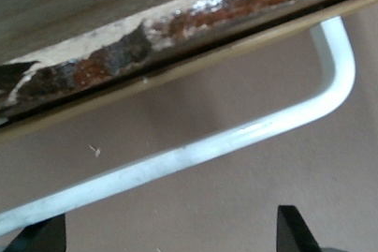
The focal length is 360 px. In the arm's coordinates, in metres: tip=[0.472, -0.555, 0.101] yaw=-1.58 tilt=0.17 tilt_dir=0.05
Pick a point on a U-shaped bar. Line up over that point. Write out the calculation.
U-shaped bar: pixel (171, 163)
Going straight down, the gripper lands at: (180, 181)
Gap right in the picture ≈ 0.004 m
Gap up in the picture ≈ 0.032 m
Picture right, in the arm's axes = (cos(yaw), sin(yaw)) = (cos(-1.58), sin(-1.58)) = (-0.009, -1.000)
Picture up, in the arm's axes = (-sin(yaw), cos(yaw)) = (1.000, -0.009)
Move = gap right × picture right + gap up × picture up = 0.004 × (-0.009, -1.000) + 0.032 × (1.000, -0.009) = (0.032, -0.004) m
Target = tip + move = (0.472, -0.555) + (0.032, -0.004) = (0.504, -0.559) m
Length of the move = √(0.032² + (-0.004)²) = 0.032 m
Lined up already (within 0.02 m)? 0.032 ≥ 0.02, so no
